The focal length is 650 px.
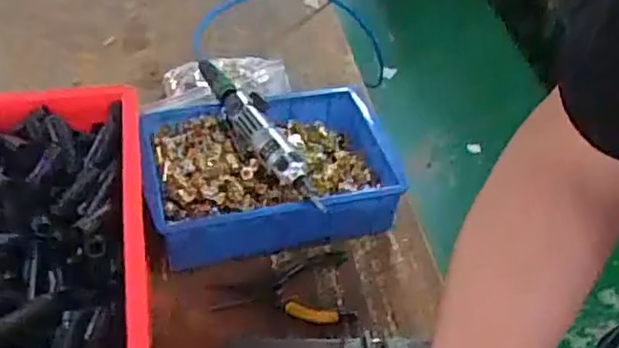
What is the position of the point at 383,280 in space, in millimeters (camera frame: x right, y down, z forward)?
(86, 124, 763)

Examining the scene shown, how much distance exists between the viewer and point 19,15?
1110mm

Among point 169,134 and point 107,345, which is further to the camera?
point 169,134

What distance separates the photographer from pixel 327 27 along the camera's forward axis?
1.23 meters

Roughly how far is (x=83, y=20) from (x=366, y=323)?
0.77m

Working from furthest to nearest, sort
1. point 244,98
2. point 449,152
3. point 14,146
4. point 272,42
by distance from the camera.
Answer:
point 449,152 > point 272,42 > point 244,98 > point 14,146

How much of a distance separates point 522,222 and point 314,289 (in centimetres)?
34.4

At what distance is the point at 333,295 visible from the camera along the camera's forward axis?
28.92 inches

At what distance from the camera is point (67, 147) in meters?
0.69

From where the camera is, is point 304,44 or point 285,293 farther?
point 304,44

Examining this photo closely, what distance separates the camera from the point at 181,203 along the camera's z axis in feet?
2.38

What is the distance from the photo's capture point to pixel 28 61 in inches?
40.02

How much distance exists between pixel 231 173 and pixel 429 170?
1.44 meters

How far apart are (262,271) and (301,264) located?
0.05 metres

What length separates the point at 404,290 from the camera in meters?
0.76

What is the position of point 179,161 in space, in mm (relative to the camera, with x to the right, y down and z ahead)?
(-153, -15, 769)

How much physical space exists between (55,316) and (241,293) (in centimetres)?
21.1

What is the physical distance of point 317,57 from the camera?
1178mm

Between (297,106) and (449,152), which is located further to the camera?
(449,152)

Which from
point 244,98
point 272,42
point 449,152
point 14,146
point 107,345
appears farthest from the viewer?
point 449,152

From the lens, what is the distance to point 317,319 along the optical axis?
0.70 metres

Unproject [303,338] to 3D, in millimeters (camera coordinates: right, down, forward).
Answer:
(-6, 172, 682)

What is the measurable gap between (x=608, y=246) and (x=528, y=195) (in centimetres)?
6.1
